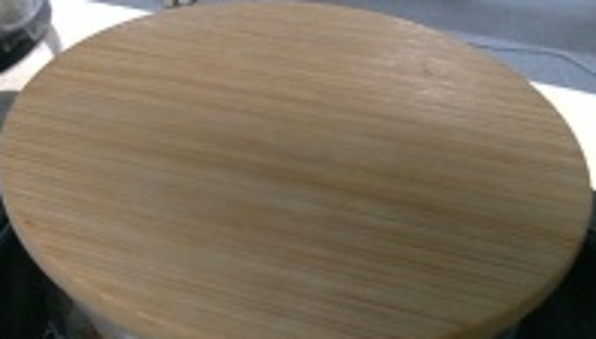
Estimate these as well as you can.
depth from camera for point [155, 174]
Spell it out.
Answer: six centimetres
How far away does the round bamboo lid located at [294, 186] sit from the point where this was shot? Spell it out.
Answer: six centimetres
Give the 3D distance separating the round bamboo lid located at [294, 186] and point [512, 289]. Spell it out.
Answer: two centimetres
